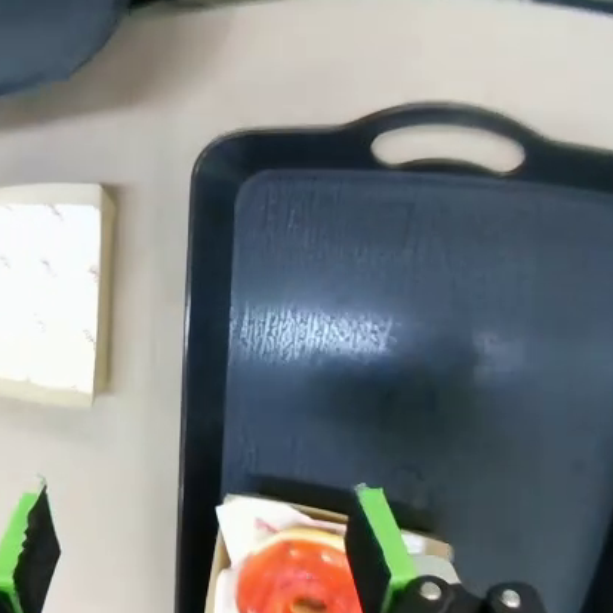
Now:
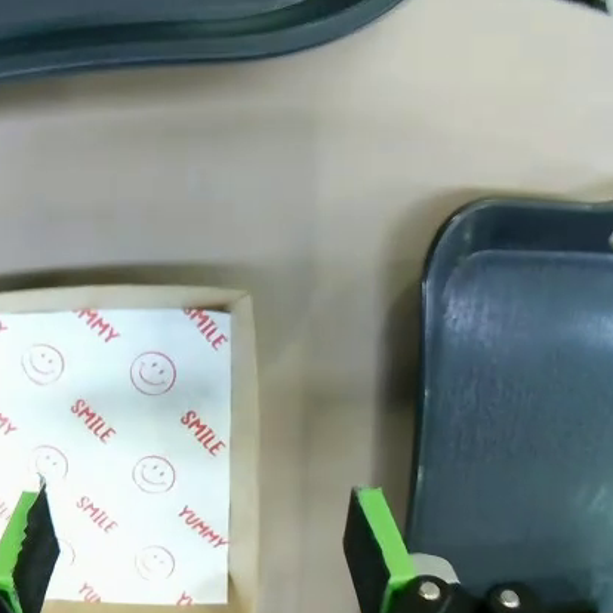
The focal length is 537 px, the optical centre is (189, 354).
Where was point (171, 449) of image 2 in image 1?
[81, 288]
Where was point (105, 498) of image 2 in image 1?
[47, 317]
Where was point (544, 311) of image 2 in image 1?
[320, 214]
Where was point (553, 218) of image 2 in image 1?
[300, 140]
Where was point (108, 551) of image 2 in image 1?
[45, 355]
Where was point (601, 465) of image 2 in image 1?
[396, 356]
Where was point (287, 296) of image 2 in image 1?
[149, 201]
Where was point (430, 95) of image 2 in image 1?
[245, 78]
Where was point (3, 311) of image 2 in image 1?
[14, 202]
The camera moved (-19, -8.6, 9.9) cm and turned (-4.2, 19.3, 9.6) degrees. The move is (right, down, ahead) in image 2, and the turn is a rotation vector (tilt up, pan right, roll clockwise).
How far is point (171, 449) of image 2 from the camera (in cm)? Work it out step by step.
Match in image 1: (81, 288)
Lens distortion: small
Corrected for the turn = (81, 288) rotated by (4.2, -19.3, -9.6) degrees = (-147, 274)
Disparity in x = -147 - 171 = -318 px
Pixels from centre = -147 - 189 = -336 px
Depth = (focal length * move right - pixels from centre * move ahead) / disparity = (537 * (-19) - (-336) * 9.9) / (-318) = (-10203 - (-3326.4)) / (-318) = -6876.6 / (-318) = 21.6 cm
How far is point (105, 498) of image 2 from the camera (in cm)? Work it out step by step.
Match in image 1: (47, 317)
Lens distortion: small
Corrected for the turn = (47, 317) rotated by (4.2, -19.3, -9.6) degrees = (-185, 313)
Disparity in x = -185 - 105 = -290 px
Pixels from centre = -185 - 189 = -374 px
Depth = (focal length * move right - pixels from centre * move ahead) / disparity = (537 * (-19) - (-374) * 9.9) / (-290) = (-10203 - (-3702.6)) / (-290) = -6500.4 / (-290) = 22.4 cm
